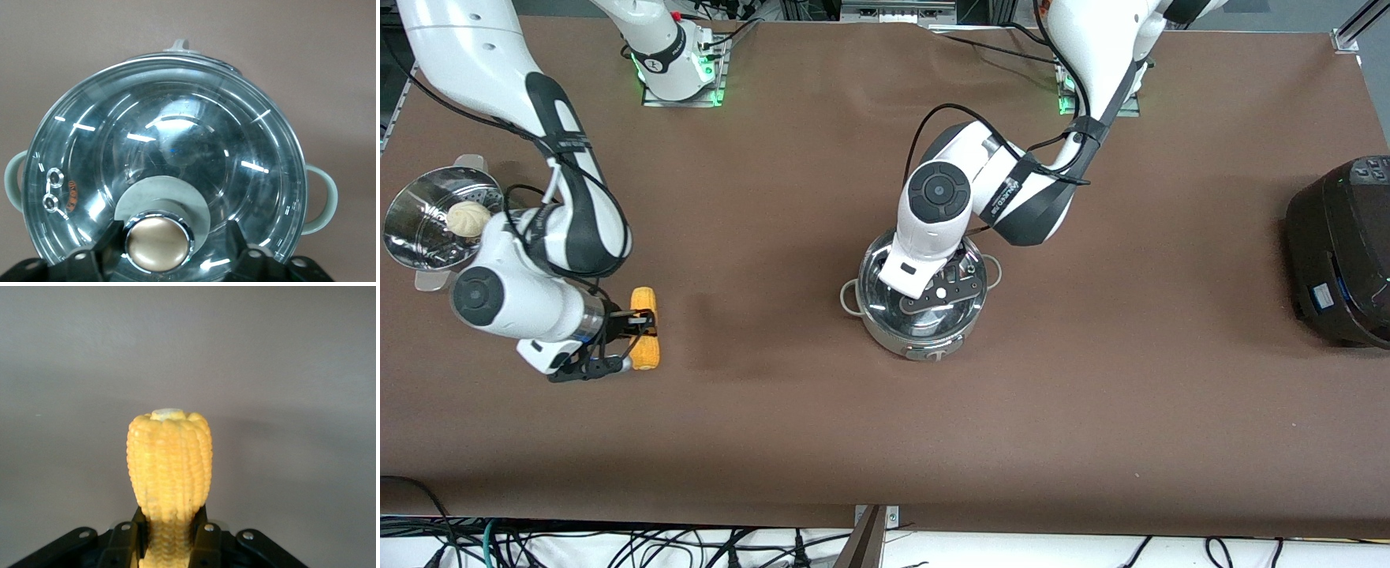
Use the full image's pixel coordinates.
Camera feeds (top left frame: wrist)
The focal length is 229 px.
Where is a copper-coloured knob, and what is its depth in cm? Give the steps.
Position in the image: (157, 243)
Edges: (126, 240), (189, 248)
Size in the image = √((189 - 126)² + (248 - 240)²) = 64 px
True size ≈ 3.9 cm
Depth = focal length · true size / size in the image = 229 · 3.9 / 64 = 14.0 cm
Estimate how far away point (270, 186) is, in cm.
19.8
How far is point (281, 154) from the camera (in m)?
0.19
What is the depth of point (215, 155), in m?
0.20
